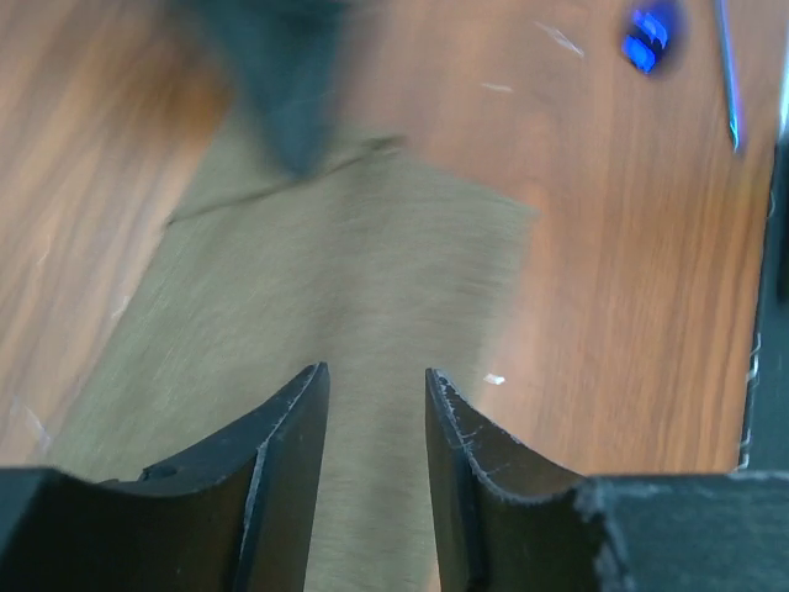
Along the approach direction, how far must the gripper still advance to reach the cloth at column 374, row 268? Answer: 0.088 meters or so.
